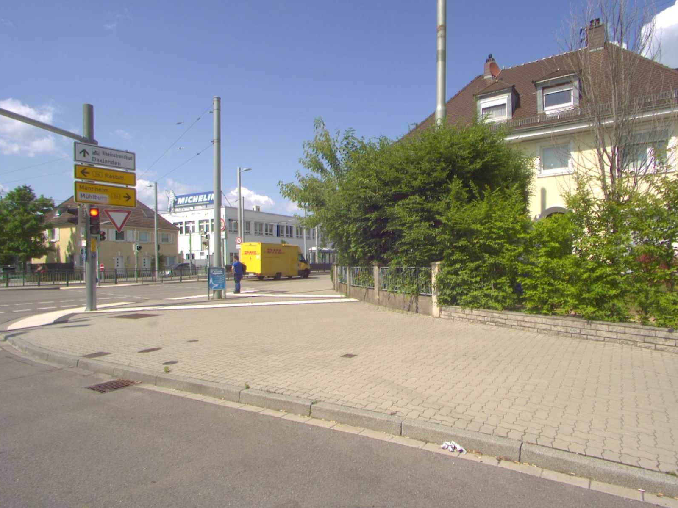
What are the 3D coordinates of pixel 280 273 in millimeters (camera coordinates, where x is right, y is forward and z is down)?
(-4650, 33740, 1505)

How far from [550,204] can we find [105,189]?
1613cm

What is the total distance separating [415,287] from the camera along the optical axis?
1038 centimetres

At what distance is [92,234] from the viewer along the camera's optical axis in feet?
158

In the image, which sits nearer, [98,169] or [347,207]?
[347,207]

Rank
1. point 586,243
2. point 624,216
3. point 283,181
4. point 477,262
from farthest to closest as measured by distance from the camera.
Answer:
point 283,181, point 477,262, point 586,243, point 624,216

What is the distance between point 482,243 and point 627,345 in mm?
3123

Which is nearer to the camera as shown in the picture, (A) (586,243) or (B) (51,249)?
(A) (586,243)

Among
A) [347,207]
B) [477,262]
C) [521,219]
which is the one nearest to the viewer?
[521,219]

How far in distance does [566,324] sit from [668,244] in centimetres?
184

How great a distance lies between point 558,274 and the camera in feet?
24.0

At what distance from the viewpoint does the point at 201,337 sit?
809 centimetres

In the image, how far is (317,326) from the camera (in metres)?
8.90

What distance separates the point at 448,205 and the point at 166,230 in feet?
174

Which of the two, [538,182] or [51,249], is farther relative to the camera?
[51,249]

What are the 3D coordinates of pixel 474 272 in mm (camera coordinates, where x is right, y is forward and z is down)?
(2932, 8800, 377)

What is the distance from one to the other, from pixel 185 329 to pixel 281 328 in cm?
204

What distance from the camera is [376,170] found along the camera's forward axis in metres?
10.8

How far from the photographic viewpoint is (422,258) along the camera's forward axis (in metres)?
9.84

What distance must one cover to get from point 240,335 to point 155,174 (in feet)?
28.2

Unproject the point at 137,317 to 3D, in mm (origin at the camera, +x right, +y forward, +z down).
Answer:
(-5419, 11497, 1644)

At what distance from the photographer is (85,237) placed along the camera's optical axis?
47262mm

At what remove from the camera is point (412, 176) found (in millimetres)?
10212
